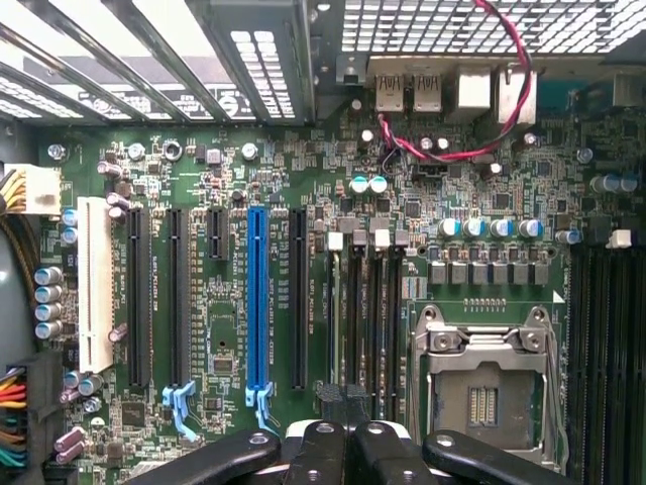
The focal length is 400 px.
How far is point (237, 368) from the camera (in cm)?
20.6
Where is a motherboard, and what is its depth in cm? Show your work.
Pixel: (256, 272)
Opposite edges: (60, 298), (568, 281)
Size in the image = √((568 - 60)² + (298 - 281)²) = 508 px
Actual size ≈ 26.3 cm
Distance = focal length × actual size / size in the image = 400 × 26.3 / 508 = 20.7 cm
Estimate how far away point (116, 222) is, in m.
0.200
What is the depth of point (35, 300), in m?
0.203
